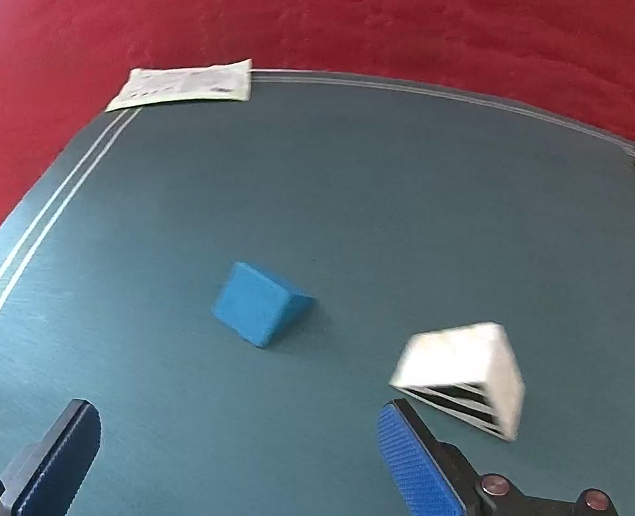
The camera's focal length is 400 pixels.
What depth would a depth sensor at the camera report for the spot at pixel (304, 340), in centimeters? Use a full sentence. Answer: The z-distance from the camera to the spot at pixel (304, 340) is 17.1 cm.
If I drew a straight line from the spot at pixel (97, 364) to the spot at pixel (246, 466), how long would it be, in centimeters? Reply in plain English. Answer: Straight-line distance, the spot at pixel (97, 364) to the spot at pixel (246, 466): 8.0 cm.
Say the depth of the spot at pixel (432, 295). I need it in centimeters. Use a full sentence. Answer: From the viewpoint of this photo, the spot at pixel (432, 295) is 19.7 cm away.
How far is the spot at pixel (481, 49) from the spot at pixel (432, 295), in centimeters? Use a full sentence. Answer: As the crow flies, the spot at pixel (481, 49) to the spot at pixel (432, 295) is 40.3 cm.
For this image, determine the depth of the spot at pixel (97, 364). I need it in centimeters. Use a full sentence. Answer: In this image, the depth of the spot at pixel (97, 364) is roughly 14.8 cm.
Tell me: the spot at pixel (246, 466) or the spot at pixel (481, 49), which is nearer the camera? Use a full sentence. Answer: Of the spot at pixel (246, 466) and the spot at pixel (481, 49), nearest the camera position is the spot at pixel (246, 466).
How far from the spot at pixel (203, 256) is the spot at pixel (97, 175), in centimeters? Use a full sentence. Answer: The vector from the spot at pixel (97, 175) to the spot at pixel (203, 256) has a length of 13.2 cm.
